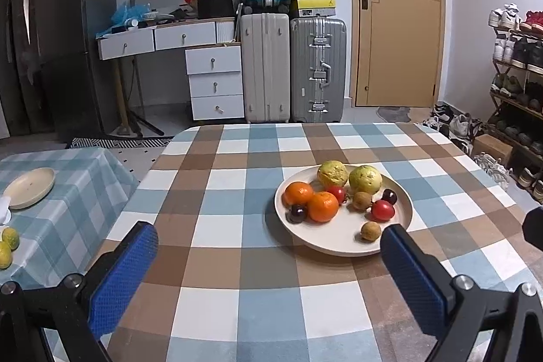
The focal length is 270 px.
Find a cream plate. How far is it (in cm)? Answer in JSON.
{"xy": [339, 238], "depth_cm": 32.2}
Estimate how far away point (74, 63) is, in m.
1.463
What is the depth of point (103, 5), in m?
1.524
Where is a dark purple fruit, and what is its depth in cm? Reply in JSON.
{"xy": [298, 212], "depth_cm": 34.7}
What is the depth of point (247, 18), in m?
1.466
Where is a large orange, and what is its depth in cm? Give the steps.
Pixel: (322, 206)
Opposite edges: (313, 220), (331, 193)
Size in pixels = sqrt((331 - 313)^2 + (220 - 193)^2) = 32 px
True size ≈ 4.3 cm
Distance = focal length * true size / size in pixels = 270 * 4.3 / 32 = 36.3 cm
